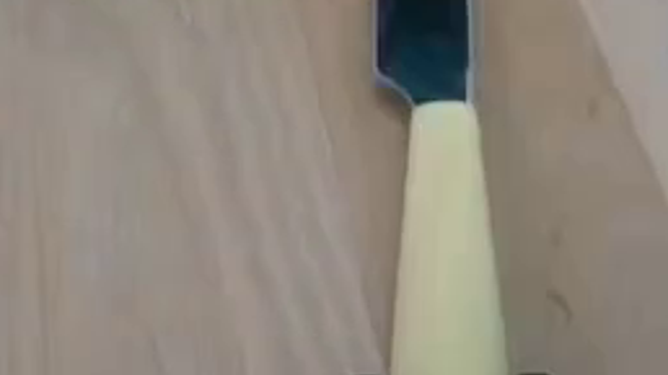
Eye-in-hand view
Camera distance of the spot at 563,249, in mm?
98 millimetres
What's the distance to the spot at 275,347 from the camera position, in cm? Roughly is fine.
9 centimetres
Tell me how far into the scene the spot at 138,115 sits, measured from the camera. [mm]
107 millimetres
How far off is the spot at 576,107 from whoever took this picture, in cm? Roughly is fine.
11 centimetres
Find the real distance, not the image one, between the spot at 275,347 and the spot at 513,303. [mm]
28 millimetres
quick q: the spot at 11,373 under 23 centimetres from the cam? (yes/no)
yes
